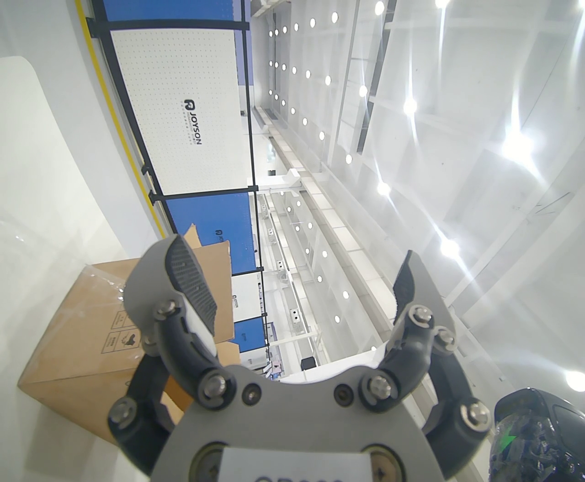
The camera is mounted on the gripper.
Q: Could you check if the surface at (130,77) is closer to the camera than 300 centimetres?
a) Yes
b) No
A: a)
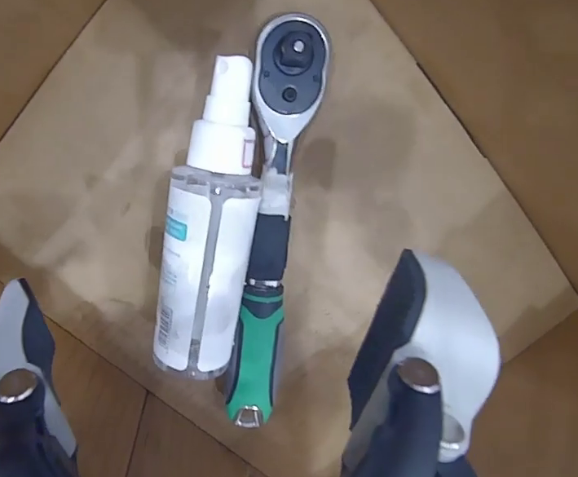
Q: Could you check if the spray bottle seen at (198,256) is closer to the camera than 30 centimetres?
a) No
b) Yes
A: b)
